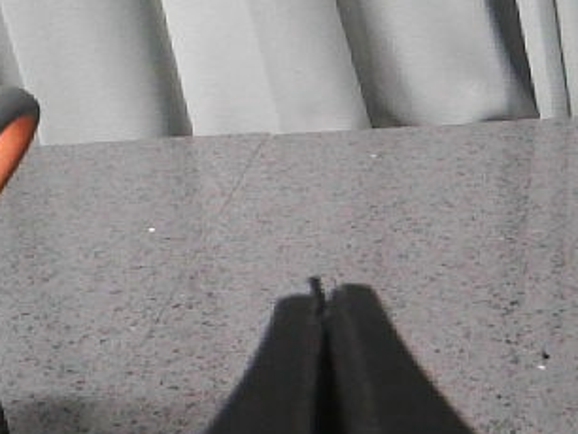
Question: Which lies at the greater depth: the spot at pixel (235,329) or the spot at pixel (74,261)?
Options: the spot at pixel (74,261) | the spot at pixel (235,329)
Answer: the spot at pixel (74,261)

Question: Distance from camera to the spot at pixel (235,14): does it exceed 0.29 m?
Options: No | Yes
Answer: Yes

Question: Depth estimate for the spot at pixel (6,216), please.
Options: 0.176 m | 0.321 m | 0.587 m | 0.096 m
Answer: 0.587 m

